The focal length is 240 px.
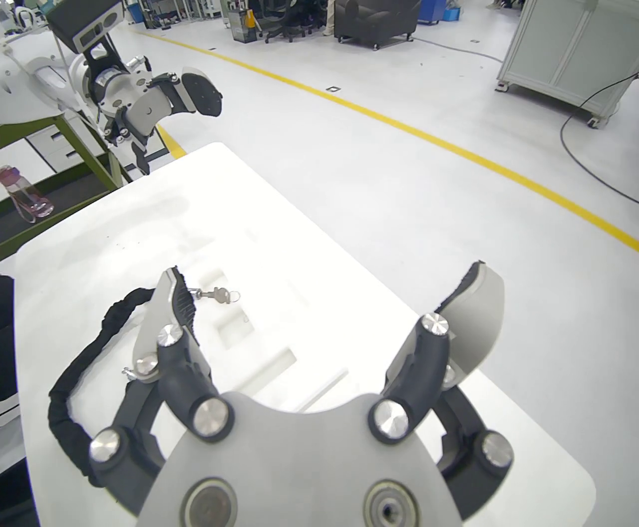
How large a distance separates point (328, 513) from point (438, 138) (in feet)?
7.10

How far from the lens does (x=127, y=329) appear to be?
0.40 meters

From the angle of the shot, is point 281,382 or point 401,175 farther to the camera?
point 401,175

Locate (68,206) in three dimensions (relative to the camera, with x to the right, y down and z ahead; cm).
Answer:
(-95.6, -19.1, 89.1)

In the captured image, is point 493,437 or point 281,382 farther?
point 281,382

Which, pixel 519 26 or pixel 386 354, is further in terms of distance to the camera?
pixel 519 26

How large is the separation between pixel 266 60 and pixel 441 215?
3.16 meters

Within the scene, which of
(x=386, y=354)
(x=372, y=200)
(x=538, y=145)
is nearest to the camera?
(x=386, y=354)

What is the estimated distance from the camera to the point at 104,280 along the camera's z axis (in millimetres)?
452

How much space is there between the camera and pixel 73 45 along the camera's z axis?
197 mm

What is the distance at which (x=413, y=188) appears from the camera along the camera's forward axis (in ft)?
4.73

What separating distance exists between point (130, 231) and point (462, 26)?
5.80m

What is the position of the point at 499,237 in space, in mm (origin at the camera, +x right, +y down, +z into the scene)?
(997, -92, 1188)

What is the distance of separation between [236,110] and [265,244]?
2.31 m

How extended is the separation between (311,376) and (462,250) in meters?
1.16

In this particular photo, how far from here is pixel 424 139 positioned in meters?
1.74

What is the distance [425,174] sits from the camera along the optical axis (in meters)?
1.51

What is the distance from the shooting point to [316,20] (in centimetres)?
361.7

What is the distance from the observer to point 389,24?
2.76 m

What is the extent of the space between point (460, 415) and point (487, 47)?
15.999 ft

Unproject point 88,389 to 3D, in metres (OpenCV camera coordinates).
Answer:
(-0.343, 0.209, 0.347)

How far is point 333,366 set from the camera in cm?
30.7

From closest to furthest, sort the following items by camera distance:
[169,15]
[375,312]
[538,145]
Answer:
[375,312] < [538,145] < [169,15]
